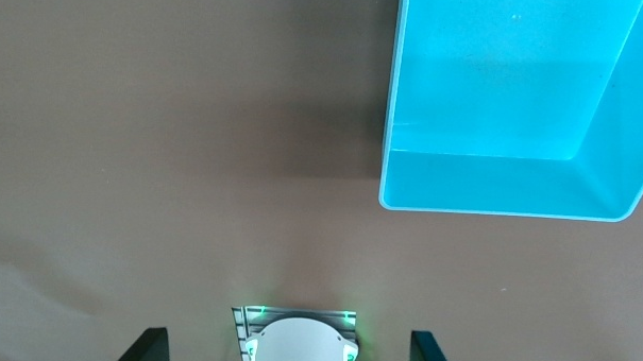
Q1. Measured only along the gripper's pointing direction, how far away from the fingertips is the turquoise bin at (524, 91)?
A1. 27.5 centimetres

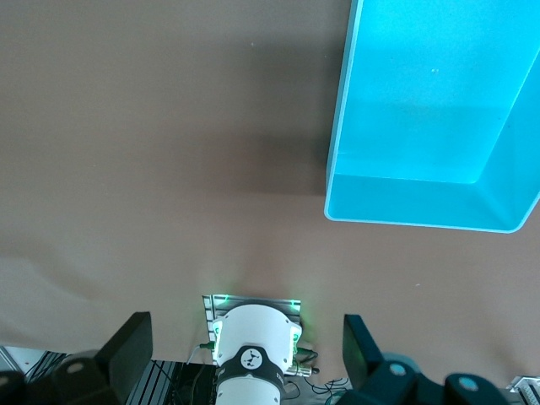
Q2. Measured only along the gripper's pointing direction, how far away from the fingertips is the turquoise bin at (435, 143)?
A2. 28.7 centimetres

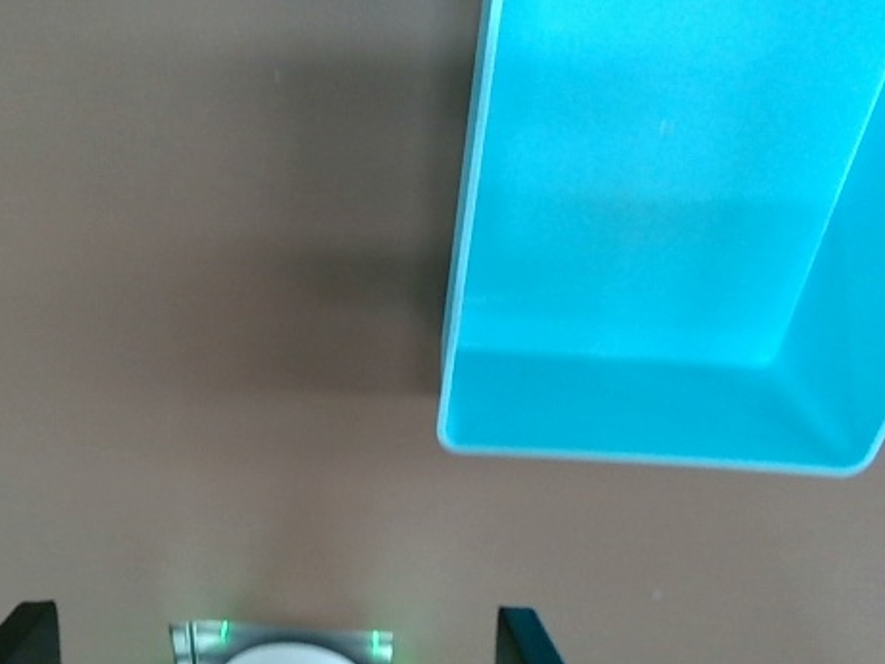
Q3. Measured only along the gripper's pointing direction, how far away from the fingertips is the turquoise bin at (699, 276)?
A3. 30.3 centimetres

